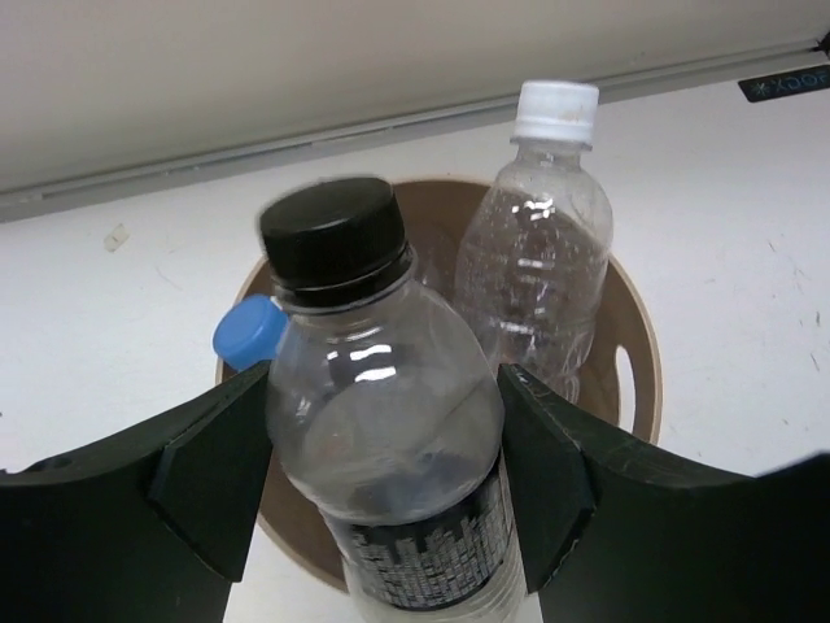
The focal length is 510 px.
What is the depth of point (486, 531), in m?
0.137
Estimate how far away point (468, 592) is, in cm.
14.3
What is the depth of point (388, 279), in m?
0.113
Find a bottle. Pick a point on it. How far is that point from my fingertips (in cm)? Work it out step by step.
Where the fingertips would meet: at (386, 373), depth: about 14.9 cm
Bottle: at (387, 409), depth: about 11.5 cm
Ahead = object depth - fingertip depth = 11.5 - 14.9 = -3.4 cm
Right of the fingertips: about 0.1 cm
Down from the fingertips: about 0.4 cm
Straight-line distance = sqrt(ahead^2 + right^2 + down^2) = sqrt((-3.4)^2 + 0.1^2 + 0.4^2) = 3.4 cm
